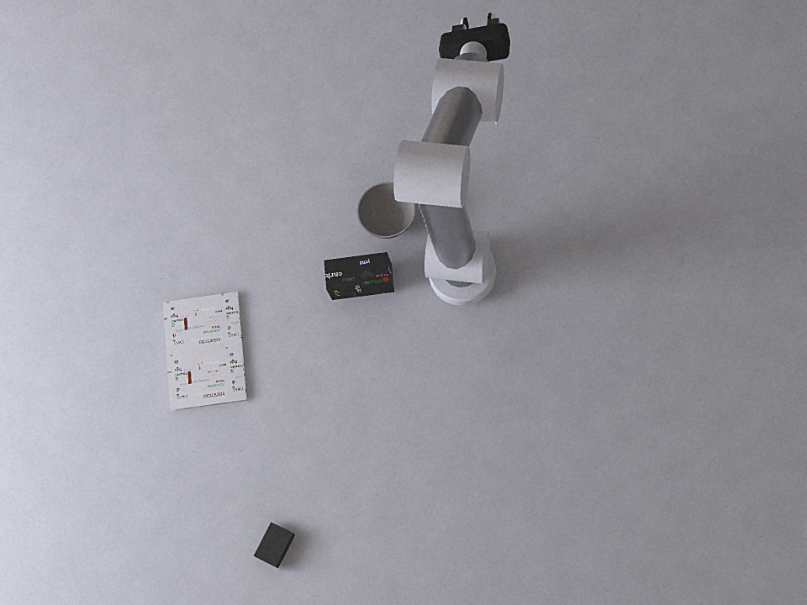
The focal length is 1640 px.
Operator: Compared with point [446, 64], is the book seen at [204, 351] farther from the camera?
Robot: yes
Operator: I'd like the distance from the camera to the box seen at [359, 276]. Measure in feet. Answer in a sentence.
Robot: The box seen at [359, 276] sits about 10.6ft away.
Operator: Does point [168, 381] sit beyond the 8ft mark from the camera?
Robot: yes
